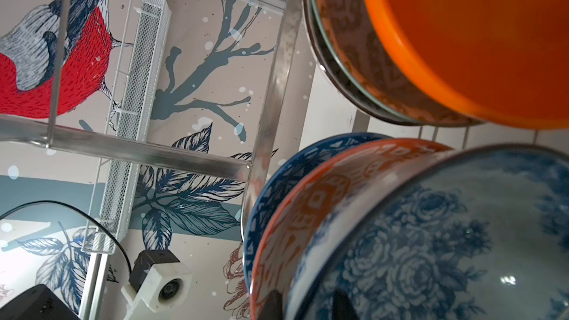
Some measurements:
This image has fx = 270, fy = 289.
From the hand's current position, the dish rack at pixel [172, 155] is to the left.
